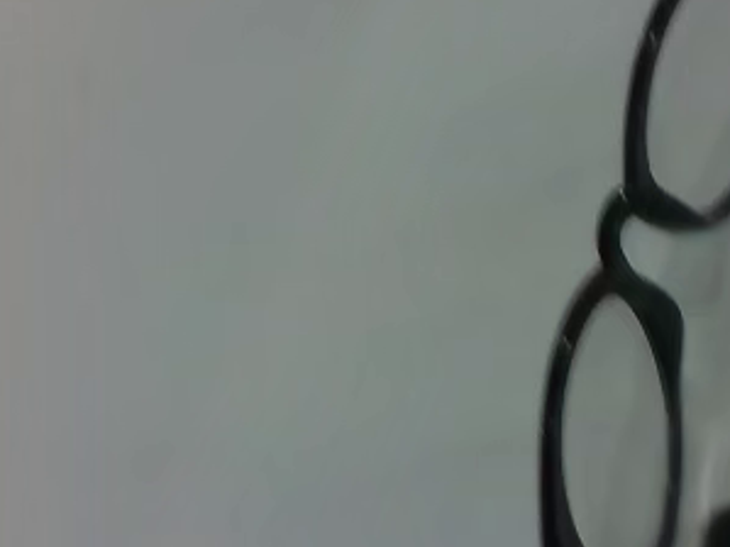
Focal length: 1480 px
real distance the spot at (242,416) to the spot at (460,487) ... 7 cm.
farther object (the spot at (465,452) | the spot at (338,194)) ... The spot at (338,194).
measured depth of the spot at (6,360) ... 45 cm.
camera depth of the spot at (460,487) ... 34 cm.
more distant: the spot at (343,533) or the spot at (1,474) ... The spot at (1,474).
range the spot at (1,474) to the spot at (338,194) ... 13 cm.
